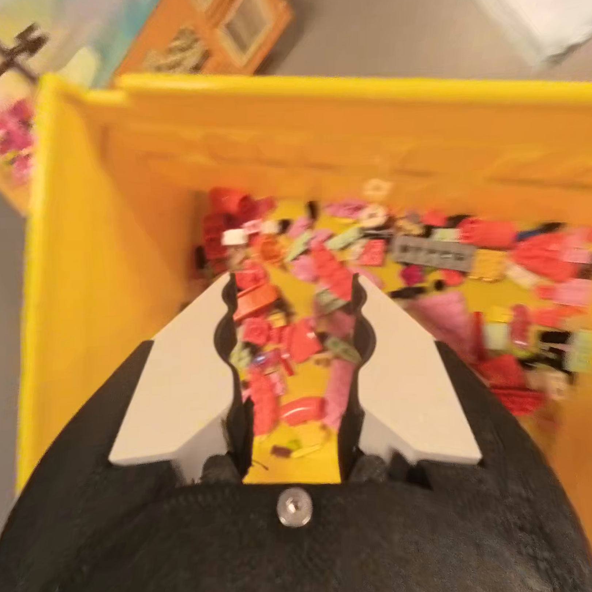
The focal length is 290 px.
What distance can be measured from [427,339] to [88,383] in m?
0.17

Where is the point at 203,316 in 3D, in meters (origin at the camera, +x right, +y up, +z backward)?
(-0.032, -0.008, -0.102)

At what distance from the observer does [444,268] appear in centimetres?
18.0

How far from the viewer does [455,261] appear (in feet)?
0.58

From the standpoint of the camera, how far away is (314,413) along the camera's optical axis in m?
0.20

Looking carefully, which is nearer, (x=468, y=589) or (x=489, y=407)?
(x=468, y=589)

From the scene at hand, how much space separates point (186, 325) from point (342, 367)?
0.13 meters

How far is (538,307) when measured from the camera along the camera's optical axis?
0.18 metres

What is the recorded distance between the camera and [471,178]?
139 mm

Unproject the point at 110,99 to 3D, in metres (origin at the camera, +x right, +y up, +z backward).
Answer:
(-0.077, 0.081, -0.126)

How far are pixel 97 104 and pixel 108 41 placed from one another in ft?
0.18

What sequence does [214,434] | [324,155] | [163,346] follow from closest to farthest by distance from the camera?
[214,434] < [163,346] < [324,155]

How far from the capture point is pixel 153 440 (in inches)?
2.48

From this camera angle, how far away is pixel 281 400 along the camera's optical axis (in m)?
0.21

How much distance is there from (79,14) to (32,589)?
0.767ft

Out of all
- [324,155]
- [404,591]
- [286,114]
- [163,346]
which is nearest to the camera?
[404,591]

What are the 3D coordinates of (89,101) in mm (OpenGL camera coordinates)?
(-87, 82, -129)

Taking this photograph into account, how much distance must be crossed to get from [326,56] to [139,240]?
0.17 meters

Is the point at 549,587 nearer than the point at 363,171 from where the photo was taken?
Yes

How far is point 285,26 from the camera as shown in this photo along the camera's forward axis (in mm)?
193

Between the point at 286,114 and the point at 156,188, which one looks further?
the point at 156,188

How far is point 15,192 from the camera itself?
172 millimetres

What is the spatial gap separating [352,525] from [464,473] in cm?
2.7
